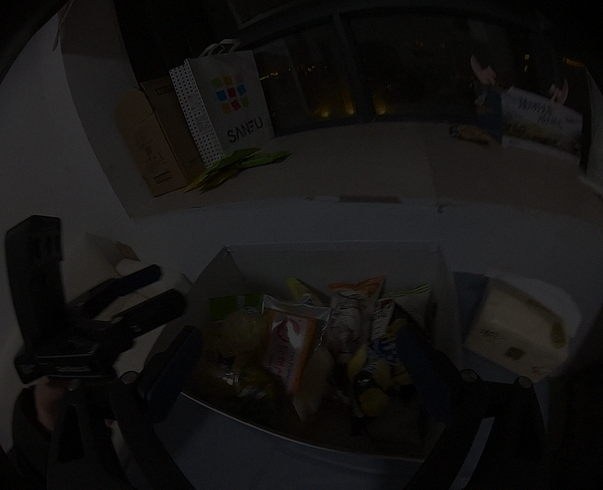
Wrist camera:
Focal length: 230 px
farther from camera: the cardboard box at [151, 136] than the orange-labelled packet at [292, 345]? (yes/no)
Yes.
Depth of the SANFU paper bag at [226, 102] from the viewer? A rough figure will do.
24 inches.
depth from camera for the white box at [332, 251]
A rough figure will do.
11 inches.
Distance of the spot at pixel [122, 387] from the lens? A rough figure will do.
2 inches.
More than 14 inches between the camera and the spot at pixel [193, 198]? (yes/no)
Yes.
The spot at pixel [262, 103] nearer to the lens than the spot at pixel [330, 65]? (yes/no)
No.
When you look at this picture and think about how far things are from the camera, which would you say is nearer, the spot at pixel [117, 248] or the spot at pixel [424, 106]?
The spot at pixel [424, 106].
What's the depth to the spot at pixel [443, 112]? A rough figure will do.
21 inches.
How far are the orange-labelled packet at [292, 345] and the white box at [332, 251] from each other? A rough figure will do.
5 inches.
